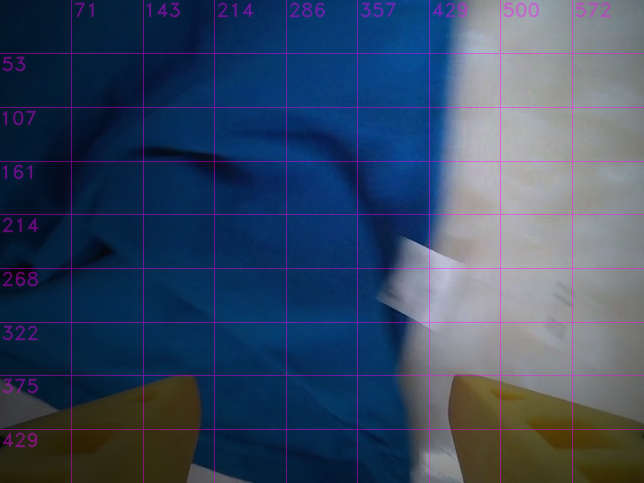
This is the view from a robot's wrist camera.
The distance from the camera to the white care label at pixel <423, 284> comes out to 6.9 in.
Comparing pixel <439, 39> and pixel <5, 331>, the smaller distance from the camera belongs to pixel <439, 39>.
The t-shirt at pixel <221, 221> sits 7.6 in from the camera.
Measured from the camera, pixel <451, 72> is 6.9 in away.
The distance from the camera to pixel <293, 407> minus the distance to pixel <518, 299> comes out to 1.2 in.
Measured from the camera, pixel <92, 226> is 7.8 in away.
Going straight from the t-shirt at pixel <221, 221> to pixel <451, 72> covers 5.0 in.
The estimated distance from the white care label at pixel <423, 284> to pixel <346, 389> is 2.3 in.
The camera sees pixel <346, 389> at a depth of 7.0 in.
